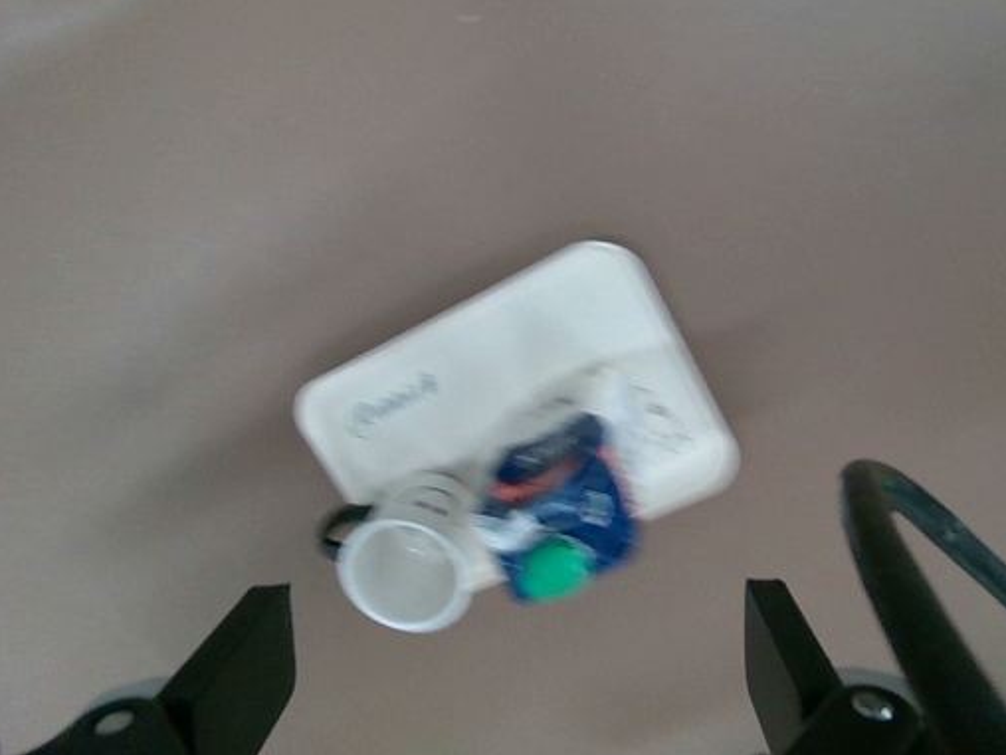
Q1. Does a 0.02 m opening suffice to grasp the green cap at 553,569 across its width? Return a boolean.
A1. false

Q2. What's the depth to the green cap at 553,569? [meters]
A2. 0.426 m

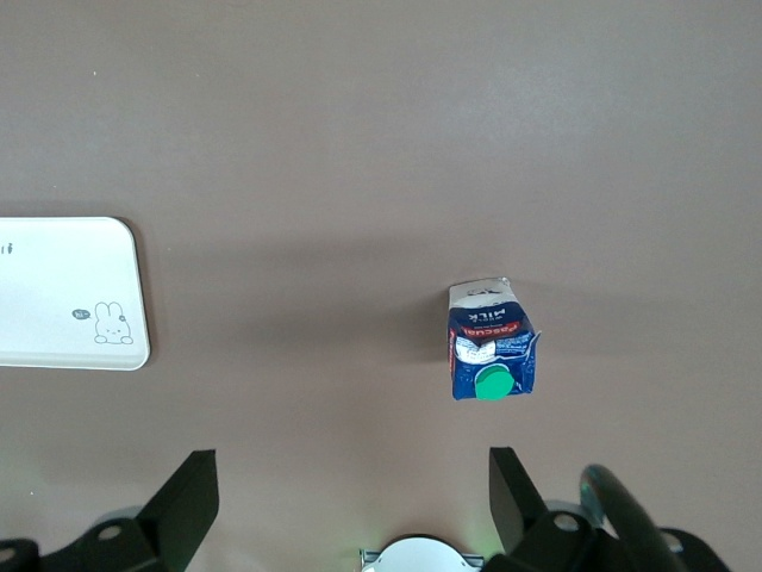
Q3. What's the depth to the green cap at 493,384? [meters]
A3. 0.396 m

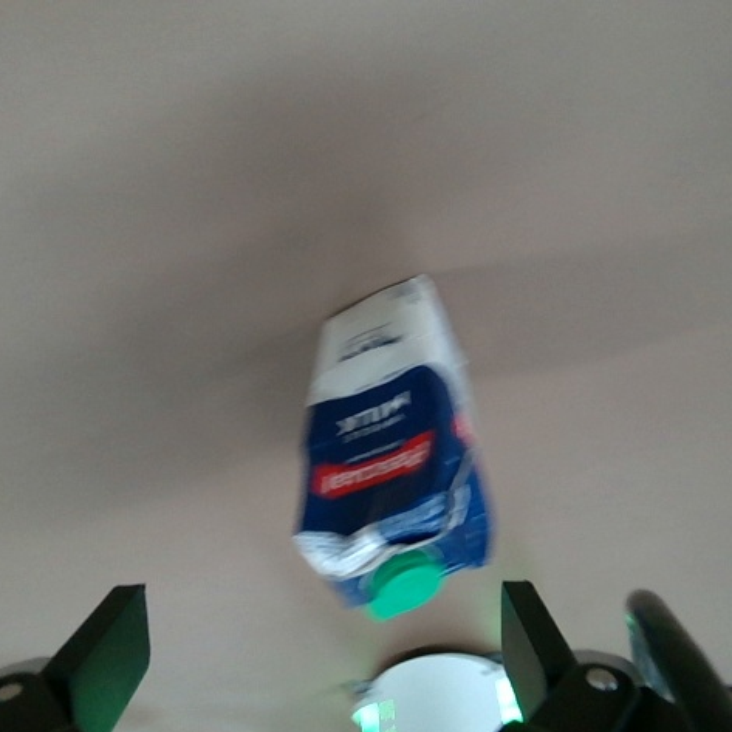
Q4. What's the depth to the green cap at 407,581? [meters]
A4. 0.249 m

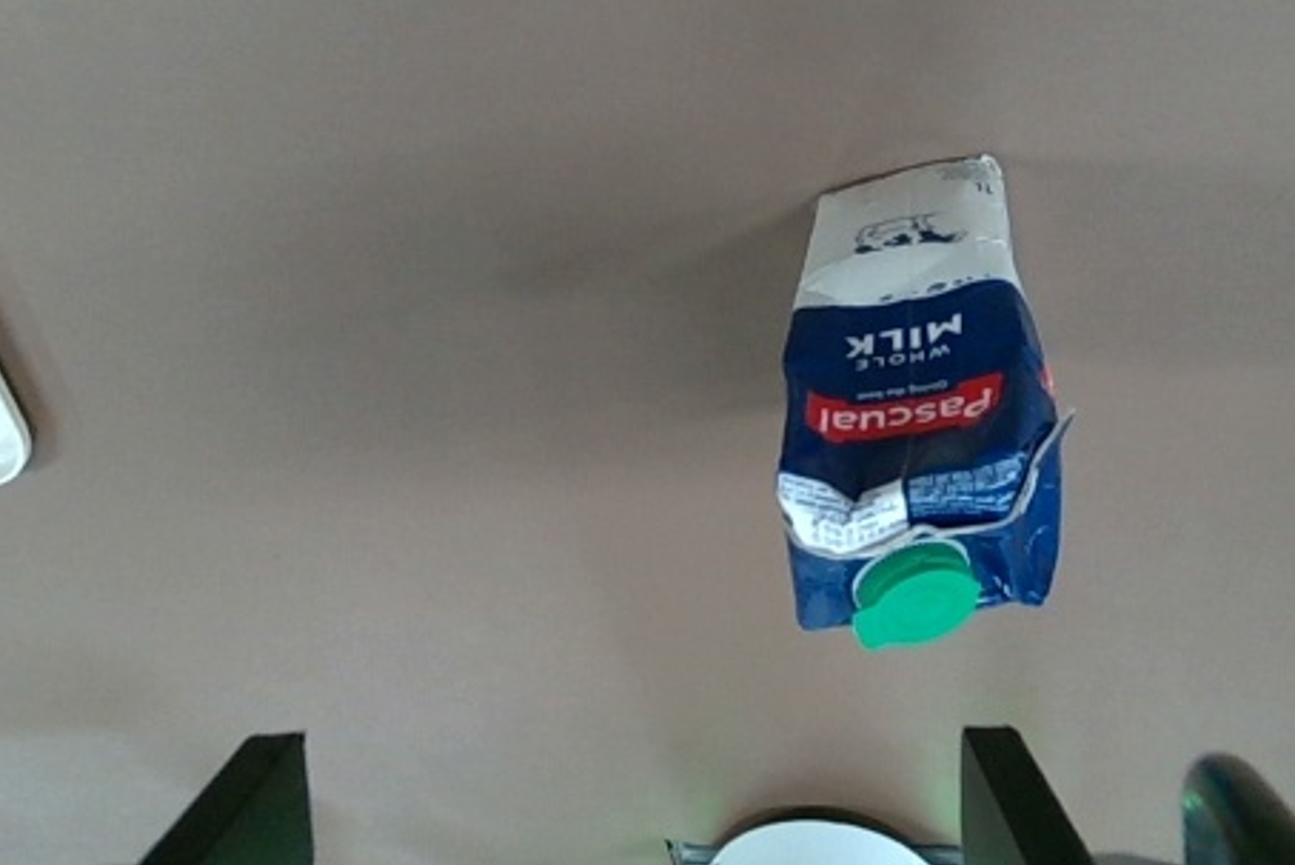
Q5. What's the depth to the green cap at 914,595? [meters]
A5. 0.289 m

